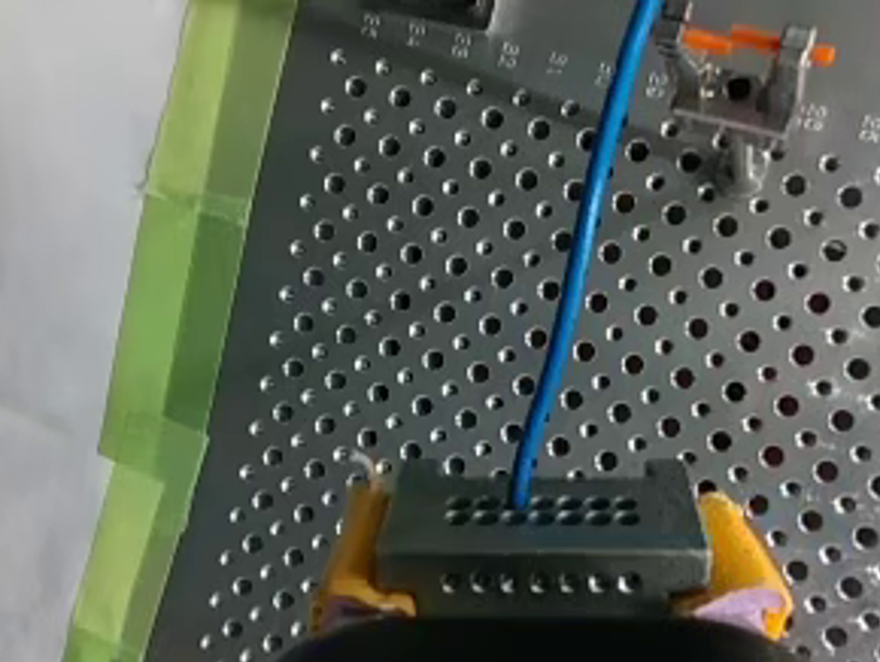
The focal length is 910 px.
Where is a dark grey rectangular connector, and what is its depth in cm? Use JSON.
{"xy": [590, 554], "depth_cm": 11.2}
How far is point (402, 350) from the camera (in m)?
0.379
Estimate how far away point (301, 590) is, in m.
0.397
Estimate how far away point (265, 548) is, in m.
0.399
